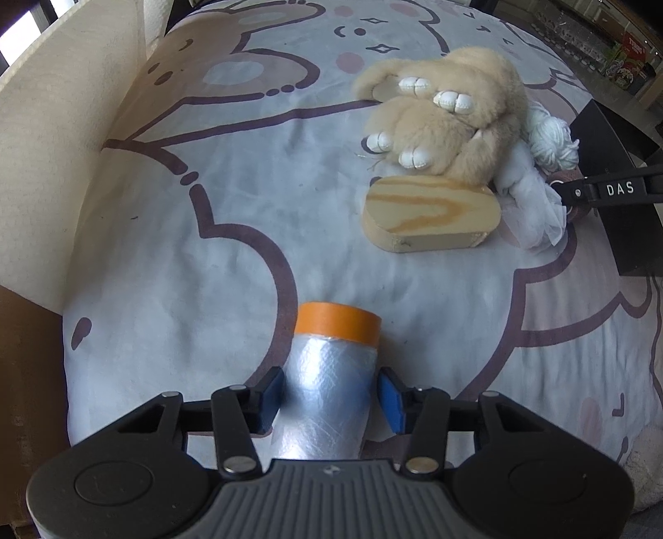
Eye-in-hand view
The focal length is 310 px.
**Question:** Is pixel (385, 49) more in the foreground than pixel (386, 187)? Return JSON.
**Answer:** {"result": false}

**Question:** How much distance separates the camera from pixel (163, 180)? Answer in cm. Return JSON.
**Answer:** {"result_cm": 20.4}

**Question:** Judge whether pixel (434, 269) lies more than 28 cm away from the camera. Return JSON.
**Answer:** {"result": false}

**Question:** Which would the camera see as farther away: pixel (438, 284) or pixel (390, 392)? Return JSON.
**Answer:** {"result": "pixel (438, 284)"}

